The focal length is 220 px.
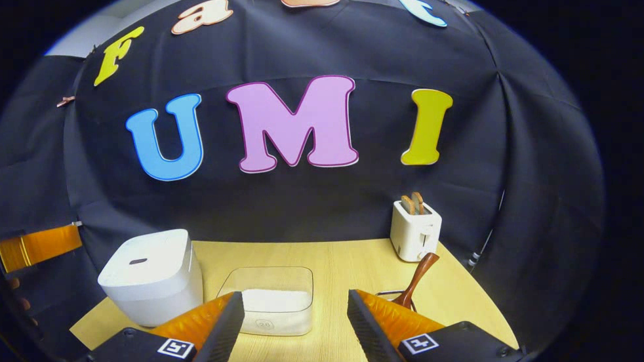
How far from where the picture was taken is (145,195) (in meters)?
0.60

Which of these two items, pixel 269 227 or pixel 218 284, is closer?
pixel 218 284

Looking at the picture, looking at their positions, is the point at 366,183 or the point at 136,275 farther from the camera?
the point at 366,183

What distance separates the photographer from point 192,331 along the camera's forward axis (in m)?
0.06

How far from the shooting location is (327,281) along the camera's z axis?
0.53m

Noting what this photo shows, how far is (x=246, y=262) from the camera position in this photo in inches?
24.75

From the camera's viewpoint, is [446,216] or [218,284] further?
[446,216]

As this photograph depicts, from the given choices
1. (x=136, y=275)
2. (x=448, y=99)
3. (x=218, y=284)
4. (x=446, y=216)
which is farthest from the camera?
(x=446, y=216)

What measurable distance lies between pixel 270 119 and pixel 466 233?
0.85 meters

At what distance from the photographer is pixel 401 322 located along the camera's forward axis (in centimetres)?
8.5

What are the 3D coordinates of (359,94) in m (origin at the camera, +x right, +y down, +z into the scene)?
(0.117, -0.284, 0.562)

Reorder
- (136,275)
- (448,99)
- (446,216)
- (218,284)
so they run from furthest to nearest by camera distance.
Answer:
(446,216)
(448,99)
(218,284)
(136,275)

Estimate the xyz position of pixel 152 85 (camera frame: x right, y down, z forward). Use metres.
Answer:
(-0.522, -0.390, 0.456)

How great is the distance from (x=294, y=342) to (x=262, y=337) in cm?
7.0

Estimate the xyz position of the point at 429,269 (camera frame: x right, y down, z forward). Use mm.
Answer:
(346, 287, 537)

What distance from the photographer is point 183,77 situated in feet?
1.55

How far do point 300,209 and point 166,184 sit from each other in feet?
1.62

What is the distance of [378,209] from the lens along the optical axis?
2.372ft

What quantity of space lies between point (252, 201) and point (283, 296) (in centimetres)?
36.7

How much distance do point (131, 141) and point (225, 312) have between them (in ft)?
2.55

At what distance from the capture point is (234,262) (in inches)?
24.70

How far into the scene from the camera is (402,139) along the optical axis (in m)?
0.62

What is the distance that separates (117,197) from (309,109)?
868 mm
